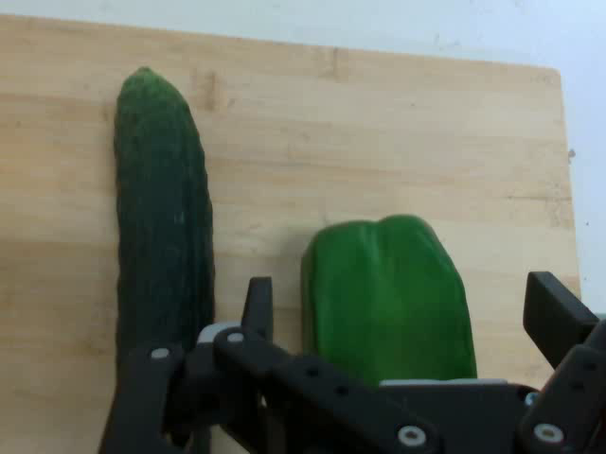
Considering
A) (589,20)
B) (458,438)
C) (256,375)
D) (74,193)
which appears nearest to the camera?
(458,438)

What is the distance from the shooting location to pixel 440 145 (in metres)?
0.299

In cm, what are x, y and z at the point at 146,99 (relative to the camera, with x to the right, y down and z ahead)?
(-7.0, -5.7, 25.7)

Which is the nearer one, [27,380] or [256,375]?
[256,375]

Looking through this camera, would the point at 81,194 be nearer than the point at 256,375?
No

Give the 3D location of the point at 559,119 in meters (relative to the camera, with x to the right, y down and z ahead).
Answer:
(0.137, -0.057, 0.311)

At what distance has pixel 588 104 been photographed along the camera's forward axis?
32.2cm

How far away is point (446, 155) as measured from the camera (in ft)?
0.976

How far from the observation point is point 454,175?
11.59 inches

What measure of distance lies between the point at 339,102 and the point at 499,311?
13.2cm

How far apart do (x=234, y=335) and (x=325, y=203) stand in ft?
0.493

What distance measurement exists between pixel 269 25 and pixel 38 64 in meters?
0.120

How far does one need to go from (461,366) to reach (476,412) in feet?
0.336

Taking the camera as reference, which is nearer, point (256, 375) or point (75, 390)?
point (256, 375)

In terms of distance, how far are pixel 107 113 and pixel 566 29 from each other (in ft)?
0.858

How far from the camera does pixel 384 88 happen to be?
307 millimetres

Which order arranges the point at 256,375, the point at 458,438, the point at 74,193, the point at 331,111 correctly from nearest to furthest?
the point at 458,438, the point at 256,375, the point at 74,193, the point at 331,111

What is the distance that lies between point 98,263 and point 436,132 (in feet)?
0.591

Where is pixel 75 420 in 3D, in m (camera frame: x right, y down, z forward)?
(-0.095, 0.081, 0.240)

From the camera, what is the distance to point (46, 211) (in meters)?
0.266

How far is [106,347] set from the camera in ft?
0.822

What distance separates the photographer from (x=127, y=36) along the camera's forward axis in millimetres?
300

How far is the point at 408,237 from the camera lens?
22.6 cm
